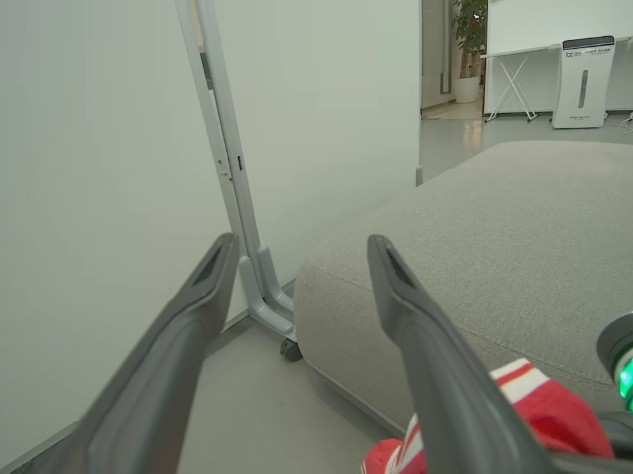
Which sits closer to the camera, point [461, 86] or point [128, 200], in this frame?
point [128, 200]

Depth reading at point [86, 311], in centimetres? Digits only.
60.2

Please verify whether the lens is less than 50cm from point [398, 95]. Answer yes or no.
No

